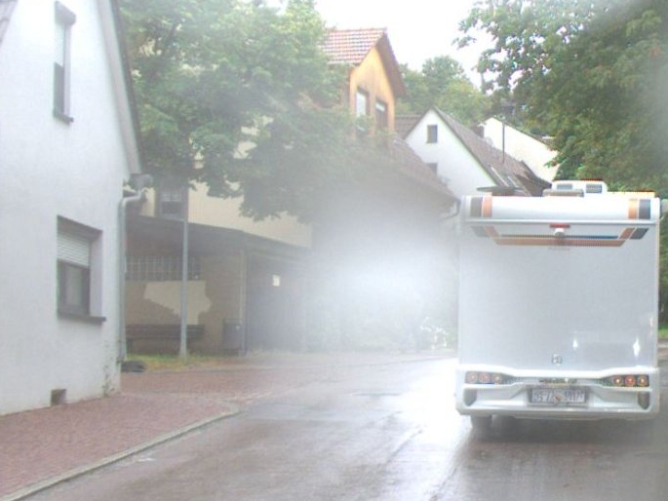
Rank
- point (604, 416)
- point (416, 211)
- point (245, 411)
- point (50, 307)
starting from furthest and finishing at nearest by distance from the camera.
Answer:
point (416, 211), point (245, 411), point (50, 307), point (604, 416)

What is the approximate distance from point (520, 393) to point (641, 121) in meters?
8.79

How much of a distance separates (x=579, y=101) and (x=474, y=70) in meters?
1.84

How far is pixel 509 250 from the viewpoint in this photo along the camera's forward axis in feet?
55.2

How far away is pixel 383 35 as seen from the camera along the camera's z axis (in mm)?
48220

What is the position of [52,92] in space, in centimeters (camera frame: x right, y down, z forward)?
(-345, -187, 2037)

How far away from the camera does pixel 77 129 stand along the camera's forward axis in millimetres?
21316

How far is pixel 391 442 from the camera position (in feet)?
55.2

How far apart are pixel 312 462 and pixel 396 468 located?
0.83 metres

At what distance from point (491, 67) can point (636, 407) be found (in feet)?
18.8

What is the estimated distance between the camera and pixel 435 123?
67726mm

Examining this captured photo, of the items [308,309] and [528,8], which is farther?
[308,309]

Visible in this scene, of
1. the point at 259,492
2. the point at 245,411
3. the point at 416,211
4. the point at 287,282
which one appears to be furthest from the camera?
the point at 416,211

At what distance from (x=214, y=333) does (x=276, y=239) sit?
3.09 m

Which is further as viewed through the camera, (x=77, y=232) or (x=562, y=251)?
(x=77, y=232)

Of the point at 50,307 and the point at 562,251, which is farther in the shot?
the point at 50,307

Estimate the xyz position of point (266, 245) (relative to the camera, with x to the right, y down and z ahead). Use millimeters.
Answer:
(-1648, -132, 40387)

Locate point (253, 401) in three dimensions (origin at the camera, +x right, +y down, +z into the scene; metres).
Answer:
(-1.16, 2.09, 23.27)

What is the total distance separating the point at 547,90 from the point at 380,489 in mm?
9975

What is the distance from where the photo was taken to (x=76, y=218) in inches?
835

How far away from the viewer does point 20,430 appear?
55.3ft

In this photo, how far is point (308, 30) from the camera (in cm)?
3449

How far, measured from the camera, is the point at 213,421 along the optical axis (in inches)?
764
